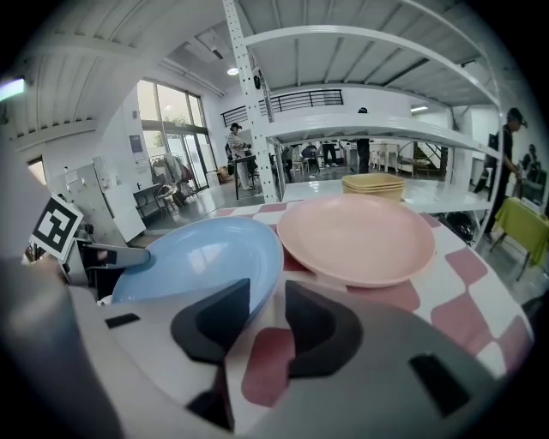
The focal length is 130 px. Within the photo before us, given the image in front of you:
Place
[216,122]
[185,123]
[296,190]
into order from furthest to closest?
[216,122] → [185,123] → [296,190]

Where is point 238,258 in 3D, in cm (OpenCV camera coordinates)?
(-3.7, 5.3, 16.5)

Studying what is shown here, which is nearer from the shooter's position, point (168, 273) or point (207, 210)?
point (168, 273)

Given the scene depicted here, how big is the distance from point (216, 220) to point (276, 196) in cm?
37.8

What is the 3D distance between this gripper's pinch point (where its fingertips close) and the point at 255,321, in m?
0.049

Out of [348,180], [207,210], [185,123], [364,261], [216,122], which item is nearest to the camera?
[364,261]

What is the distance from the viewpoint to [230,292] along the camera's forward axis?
0.073 meters

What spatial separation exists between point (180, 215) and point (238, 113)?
5.322 metres

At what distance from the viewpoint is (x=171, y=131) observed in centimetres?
311.6

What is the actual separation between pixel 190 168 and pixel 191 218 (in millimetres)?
2980

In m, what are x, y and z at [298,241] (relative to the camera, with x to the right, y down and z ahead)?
(0.047, 0.035, 0.192)

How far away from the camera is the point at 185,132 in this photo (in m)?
3.704

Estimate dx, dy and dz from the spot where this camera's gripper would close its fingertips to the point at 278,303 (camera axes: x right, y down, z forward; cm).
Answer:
(1.9, 3.7, 1.6)

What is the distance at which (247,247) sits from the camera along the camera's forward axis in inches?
6.76

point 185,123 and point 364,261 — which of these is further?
point 185,123

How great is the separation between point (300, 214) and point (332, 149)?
4.818 meters

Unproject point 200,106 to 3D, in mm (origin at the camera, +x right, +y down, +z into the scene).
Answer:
(-2830, -4761, 4112)

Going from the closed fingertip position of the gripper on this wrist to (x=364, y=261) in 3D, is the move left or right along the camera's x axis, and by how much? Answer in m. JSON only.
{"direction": "right", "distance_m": 0.135}

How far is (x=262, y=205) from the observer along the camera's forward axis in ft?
1.398

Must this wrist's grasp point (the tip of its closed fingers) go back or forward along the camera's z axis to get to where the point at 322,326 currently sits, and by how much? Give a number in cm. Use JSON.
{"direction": "back", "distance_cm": 5.3}

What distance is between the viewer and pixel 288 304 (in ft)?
0.280

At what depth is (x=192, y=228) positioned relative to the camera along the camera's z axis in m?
0.211

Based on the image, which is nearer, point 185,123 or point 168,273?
point 168,273

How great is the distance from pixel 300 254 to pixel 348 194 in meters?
0.209

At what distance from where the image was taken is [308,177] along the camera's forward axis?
3.001 metres

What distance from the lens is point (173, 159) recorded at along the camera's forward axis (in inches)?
115.09

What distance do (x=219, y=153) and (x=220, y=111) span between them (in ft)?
7.053
